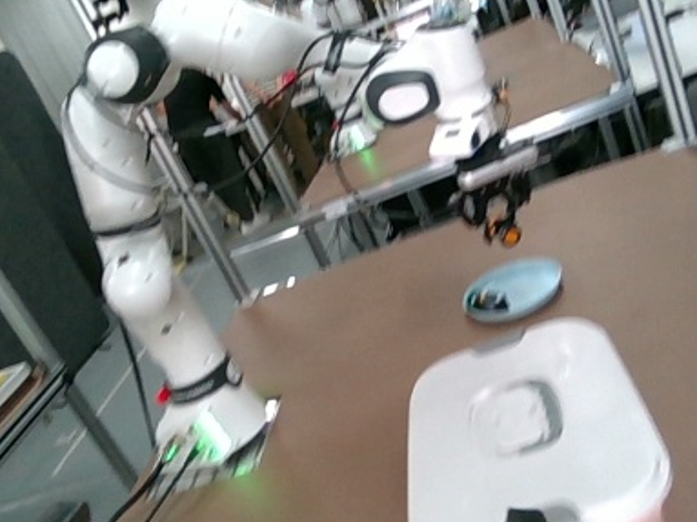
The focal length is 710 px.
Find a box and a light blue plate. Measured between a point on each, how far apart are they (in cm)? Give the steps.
Box: pixel (532, 419), depth: about 70.0 cm
Light blue plate: pixel (526, 282), depth: about 129.8 cm
Gap across the image: about 18.8 cm
Depth gap = 129.8 - 70.0 = 59.8 cm
Straight-line distance = sqrt(gap across the image^2 + depth gap^2) = sqrt(18.8^2 + 59.8^2) = 62.7 cm
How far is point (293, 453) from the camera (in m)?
1.138
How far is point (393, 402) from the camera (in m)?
1.144
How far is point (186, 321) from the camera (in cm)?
109.4
